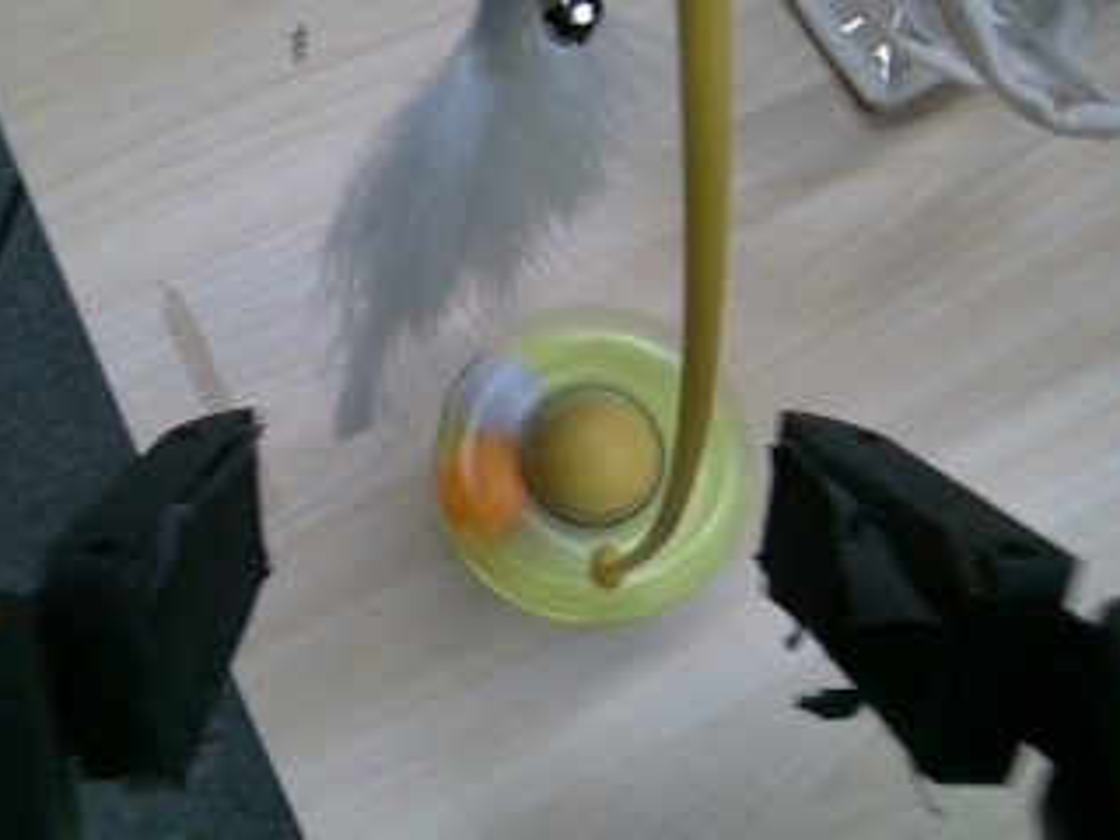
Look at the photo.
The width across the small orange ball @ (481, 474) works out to 23mm.
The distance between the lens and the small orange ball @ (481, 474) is 202mm.
